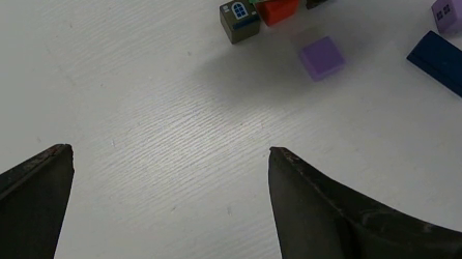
Suppose the purple cube at [461, 7] gets bumped rightward in the photo. Does that move it toward the centre? Answer in JSON.
=> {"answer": "no"}
Sliding the camera sideways to get the blue block at [458, 72] out of the shot quickest, which way should it move, right or left? Answer in JSON.
=> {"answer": "left"}
If the picture stays fixed, which way must the frame move to put the purple cube at [461, 7] in the centre, right or left? Answer in JSON.
=> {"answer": "right"}
